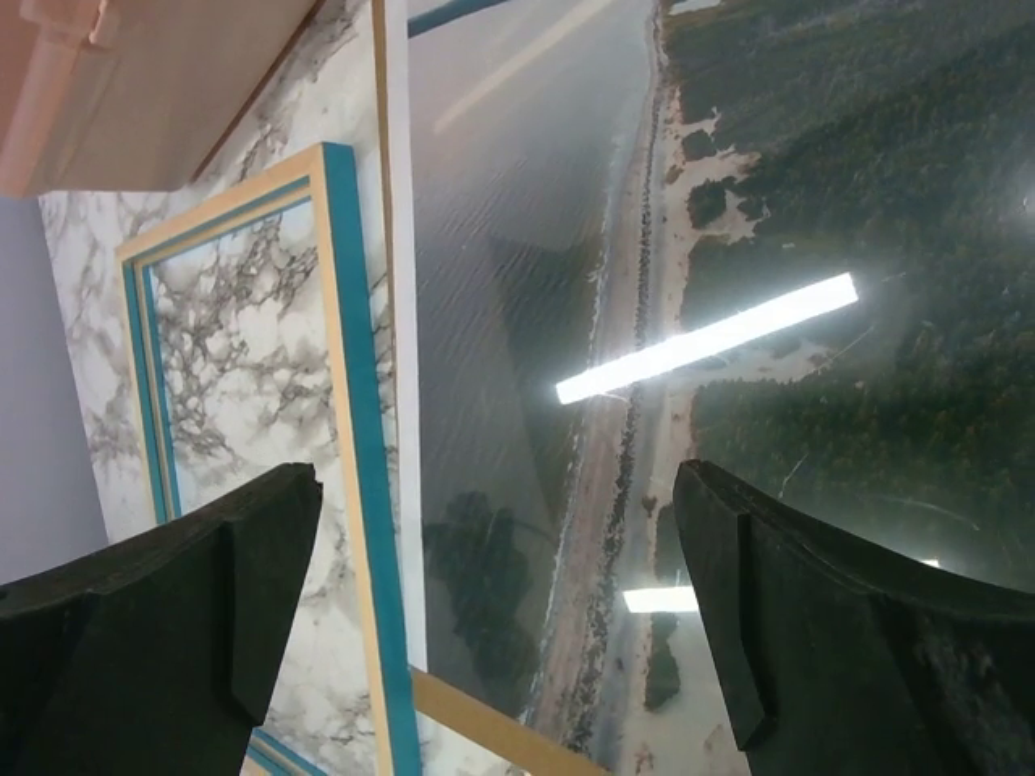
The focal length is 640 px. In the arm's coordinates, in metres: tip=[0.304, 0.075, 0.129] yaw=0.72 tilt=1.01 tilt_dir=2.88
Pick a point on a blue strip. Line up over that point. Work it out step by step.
Blue strip: at (340, 162)
Going straight down, the gripper lands at: (704, 422)
Error right in the picture ≈ -0.207 m
Error up in the picture ≈ 0.127 m
Picture right, in the arm's axes = (cos(yaw), sin(yaw)) = (cos(0.72), sin(0.72)) = (0.752, 0.659)
Picture up, in the arm's axes = (-sin(yaw), cos(yaw)) = (-0.659, 0.752)
Move = error right × picture right + error up × picture up = -0.207 × (0.752, 0.659) + 0.127 × (-0.659, 0.752) = (-0.239, -0.041) m
Target = tip + move = (0.304, 0.075) + (-0.239, -0.041) = (0.065, 0.034) m
Length of the move = √((-0.239)² + (-0.041)²) = 0.242 m
Already lined up (within 0.02 m)? 0.242 ≥ 0.02, so no
